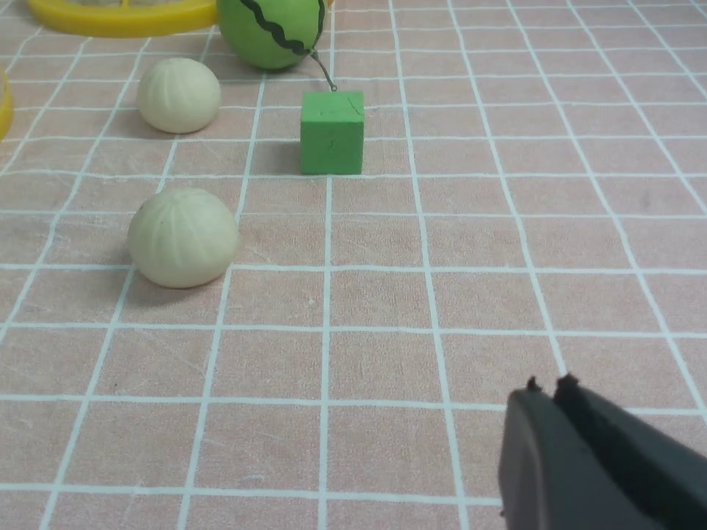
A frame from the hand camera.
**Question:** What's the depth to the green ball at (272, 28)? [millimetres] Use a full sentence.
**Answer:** The distance from the camera to the green ball at (272, 28) is 450 millimetres.

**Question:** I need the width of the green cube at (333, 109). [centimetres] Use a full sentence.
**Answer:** The estimated width of the green cube at (333, 109) is 3.6 centimetres.

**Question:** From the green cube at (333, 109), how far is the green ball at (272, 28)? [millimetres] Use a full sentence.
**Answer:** The distance separating the green cube at (333, 109) and the green ball at (272, 28) is roughly 102 millimetres.

